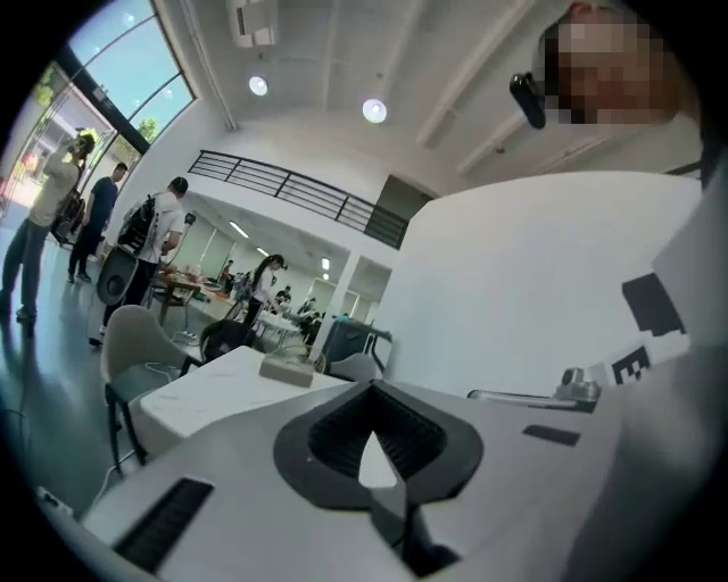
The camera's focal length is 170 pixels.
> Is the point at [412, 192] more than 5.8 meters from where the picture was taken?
No.
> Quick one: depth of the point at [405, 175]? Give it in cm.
That's 382.2 centimeters.
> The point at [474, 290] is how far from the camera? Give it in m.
About 1.306 meters.
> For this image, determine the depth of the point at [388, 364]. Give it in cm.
That's 207.6 centimeters.
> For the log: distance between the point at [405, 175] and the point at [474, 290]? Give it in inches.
Roughly 154.8 inches in a straight line.
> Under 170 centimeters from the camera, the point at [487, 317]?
Yes.
